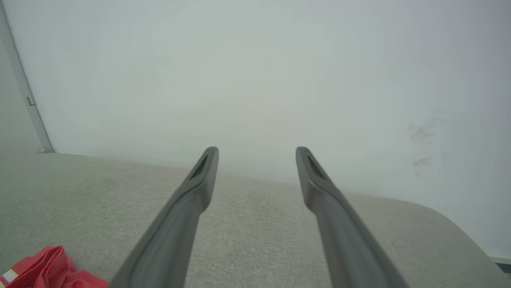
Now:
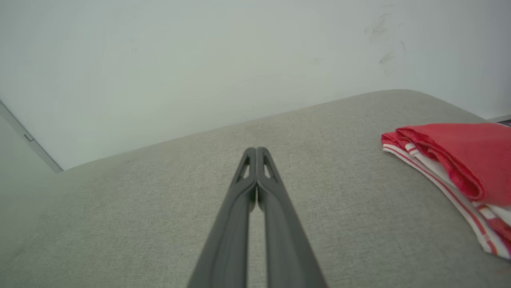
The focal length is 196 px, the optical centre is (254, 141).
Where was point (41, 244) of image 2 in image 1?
out of view
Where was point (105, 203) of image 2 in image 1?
[53, 239]
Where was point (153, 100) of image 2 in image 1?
[166, 114]
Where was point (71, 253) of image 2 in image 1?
out of view
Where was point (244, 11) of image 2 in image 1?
[290, 65]
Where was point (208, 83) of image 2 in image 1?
[227, 119]
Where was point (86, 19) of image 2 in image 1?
[131, 15]
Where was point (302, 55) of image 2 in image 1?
[335, 128]
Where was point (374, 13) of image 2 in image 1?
[424, 114]
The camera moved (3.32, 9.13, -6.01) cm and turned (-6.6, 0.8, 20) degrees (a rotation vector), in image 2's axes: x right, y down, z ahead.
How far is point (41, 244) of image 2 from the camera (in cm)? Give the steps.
Match in image 1: out of view, so can't triangulate
Depth ≈ 29.2 cm
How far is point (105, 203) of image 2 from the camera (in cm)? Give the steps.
Match in image 1: (53, 239)
Lens distortion: too large to triangulate
Depth ≈ 33.9 cm
